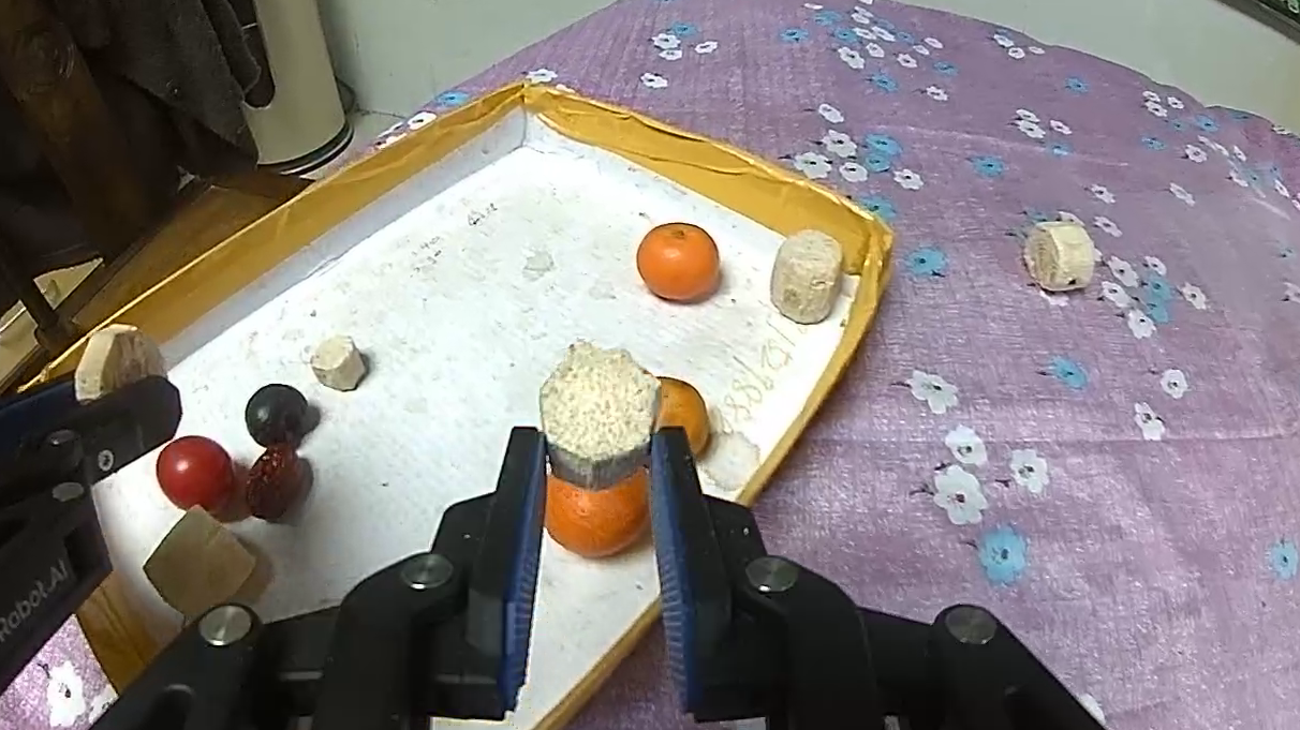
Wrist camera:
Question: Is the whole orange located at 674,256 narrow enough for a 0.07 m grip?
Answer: yep

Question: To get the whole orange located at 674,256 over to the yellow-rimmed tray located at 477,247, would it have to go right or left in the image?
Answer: left

